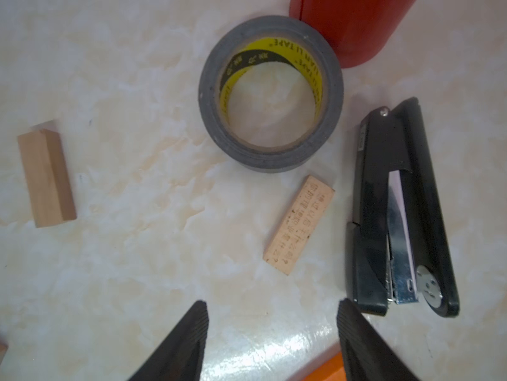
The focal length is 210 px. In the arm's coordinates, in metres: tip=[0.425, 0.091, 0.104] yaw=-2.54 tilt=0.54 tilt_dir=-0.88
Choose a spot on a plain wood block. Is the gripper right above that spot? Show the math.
Plain wood block: at (43, 162)
Going straight down, the gripper lands at: (274, 265)
Error right in the picture ~ -0.197 m
Error up in the picture ~ 0.077 m
Picture right, in the arm's axes = (cos(yaw), sin(yaw)) = (cos(-2.54), sin(-2.54)) = (-0.824, -0.566)
Picture up, in the arm's axes = (-sin(yaw), cos(yaw)) = (0.566, -0.824)
Move = error right * picture right + error up * picture up = -0.197 * (-0.824, -0.566) + 0.077 * (0.566, -0.824) = (0.206, 0.048) m
New position = tip + move = (0.425, 0.091) + (0.206, 0.048) = (0.631, 0.139) m
Distance to move = sqrt(0.206**2 + 0.048**2) = 0.212 m
Lined up (within 0.02 m)? 0.212 >= 0.02, so no
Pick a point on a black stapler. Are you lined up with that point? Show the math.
Black stapler: at (398, 256)
Going straight down, the gripper lands at: (274, 265)
Error right in the picture ~ 0.094 m
Error up in the picture ~ 0.011 m
Picture right, in the arm's axes = (cos(yaw), sin(yaw)) = (cos(-2.54), sin(-2.54)) = (-0.824, -0.566)
Picture up, in the arm's axes = (-sin(yaw), cos(yaw)) = (0.566, -0.824)
Move = error right * picture right + error up * picture up = 0.094 * (-0.824, -0.566) + 0.011 * (0.566, -0.824) = (-0.071, -0.062) m
New position = tip + move = (0.425, 0.091) + (-0.071, -0.062) = (0.354, 0.029) m
Distance to move = sqrt((-0.071)**2 + (-0.062)**2) = 0.094 m
Lined up (within 0.02 m)? 0.094 >= 0.02, so no
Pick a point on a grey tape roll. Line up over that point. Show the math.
Grey tape roll: at (267, 38)
Going straight down, the gripper lands at: (274, 265)
Error right in the picture ~ -0.006 m
Error up in the picture ~ 0.161 m
Picture right, in the arm's axes = (cos(yaw), sin(yaw)) = (cos(-2.54), sin(-2.54)) = (-0.824, -0.566)
Picture up, in the arm's axes = (-sin(yaw), cos(yaw)) = (0.566, -0.824)
Move = error right * picture right + error up * picture up = -0.006 * (-0.824, -0.566) + 0.161 * (0.566, -0.824) = (0.096, -0.129) m
New position = tip + move = (0.425, 0.091) + (0.096, -0.129) = (0.521, -0.038) m
Distance to move = sqrt(0.096**2 + (-0.129)**2) = 0.161 m
Already lined up (within 0.02 m)? 0.161 >= 0.02, so no
